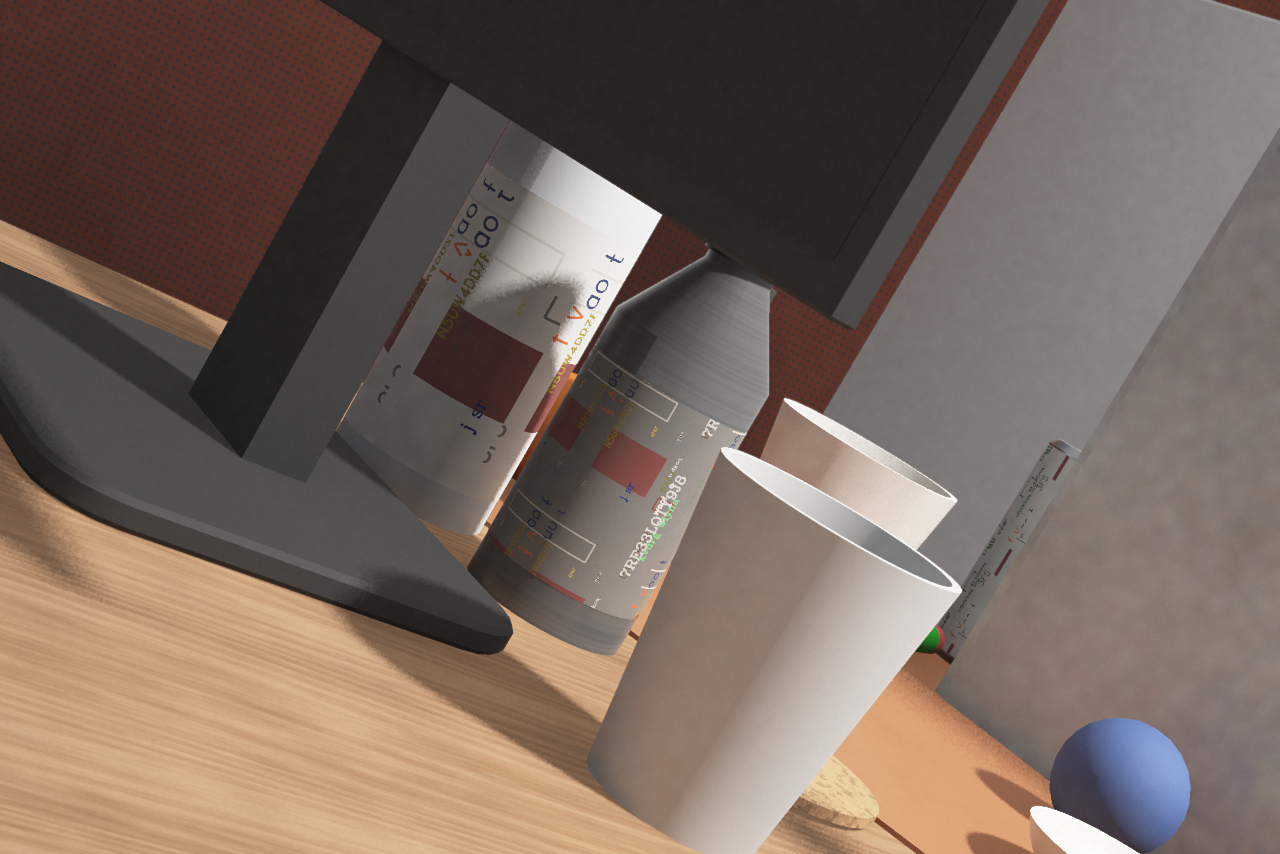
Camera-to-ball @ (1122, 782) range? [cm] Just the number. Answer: 82.5
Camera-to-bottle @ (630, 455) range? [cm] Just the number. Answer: 69.7
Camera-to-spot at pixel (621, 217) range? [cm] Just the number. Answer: 75.3
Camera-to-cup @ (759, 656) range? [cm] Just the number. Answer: 55.3
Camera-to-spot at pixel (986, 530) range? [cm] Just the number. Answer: 213.0
